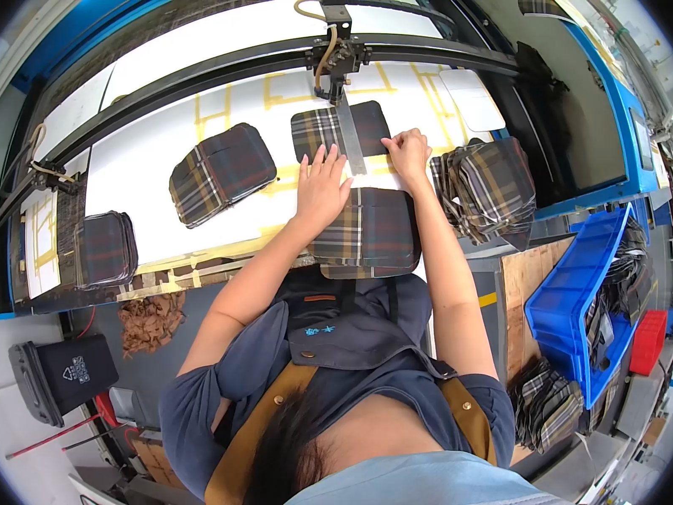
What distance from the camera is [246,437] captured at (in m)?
0.160

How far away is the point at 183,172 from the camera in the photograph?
1.375 ft

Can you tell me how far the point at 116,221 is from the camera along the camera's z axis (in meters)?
0.379

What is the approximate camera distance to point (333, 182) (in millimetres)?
448

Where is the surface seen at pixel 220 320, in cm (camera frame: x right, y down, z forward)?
(-17.7, 10.4, 35.7)

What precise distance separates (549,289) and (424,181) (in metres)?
0.478

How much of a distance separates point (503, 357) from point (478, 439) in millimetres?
465

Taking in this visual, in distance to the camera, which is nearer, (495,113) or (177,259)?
(177,259)

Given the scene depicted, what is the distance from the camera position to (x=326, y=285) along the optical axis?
589mm

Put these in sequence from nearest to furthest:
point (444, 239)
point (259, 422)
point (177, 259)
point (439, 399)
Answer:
point (259, 422) → point (439, 399) → point (444, 239) → point (177, 259)

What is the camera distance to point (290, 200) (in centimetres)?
46.6

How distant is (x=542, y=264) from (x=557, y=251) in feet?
0.253

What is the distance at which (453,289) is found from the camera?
0.385m

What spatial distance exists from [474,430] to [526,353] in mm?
497

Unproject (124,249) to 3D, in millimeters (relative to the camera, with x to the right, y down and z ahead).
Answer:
(-427, -6, 391)

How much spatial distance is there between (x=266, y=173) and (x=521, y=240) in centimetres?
56.0

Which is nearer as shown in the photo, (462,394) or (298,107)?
(462,394)

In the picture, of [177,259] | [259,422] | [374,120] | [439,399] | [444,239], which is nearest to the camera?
[259,422]

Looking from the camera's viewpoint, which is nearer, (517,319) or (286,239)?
(286,239)

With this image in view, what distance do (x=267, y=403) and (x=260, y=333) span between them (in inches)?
3.62

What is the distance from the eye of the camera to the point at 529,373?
18.51 inches

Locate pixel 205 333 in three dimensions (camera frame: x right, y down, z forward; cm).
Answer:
(-18.7, 11.7, 32.4)

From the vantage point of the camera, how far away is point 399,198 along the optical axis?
0.481 metres
